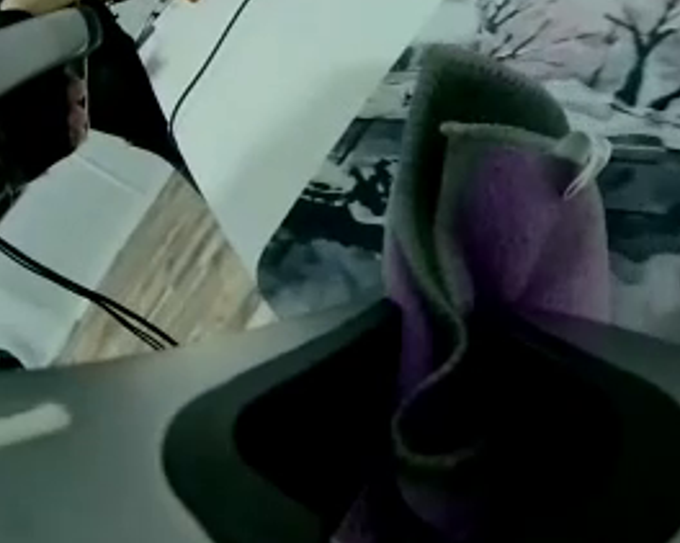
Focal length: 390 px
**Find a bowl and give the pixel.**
No bowl in view

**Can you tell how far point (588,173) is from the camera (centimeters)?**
9.5 centimetres

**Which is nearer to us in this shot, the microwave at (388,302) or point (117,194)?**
No microwave in view

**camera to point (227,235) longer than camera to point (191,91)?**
Nope

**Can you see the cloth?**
Yep

